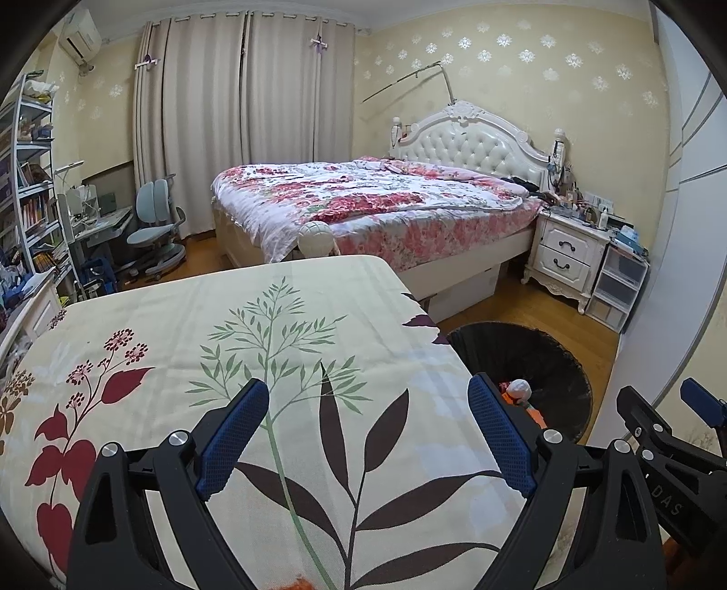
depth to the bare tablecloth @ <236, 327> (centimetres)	32.4
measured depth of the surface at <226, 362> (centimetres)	26.9
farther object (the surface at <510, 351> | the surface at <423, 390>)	surface at <510, 351>
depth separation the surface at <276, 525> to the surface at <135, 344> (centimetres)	14.3
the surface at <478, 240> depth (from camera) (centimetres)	120.0
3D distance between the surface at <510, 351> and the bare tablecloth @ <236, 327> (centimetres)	45.6
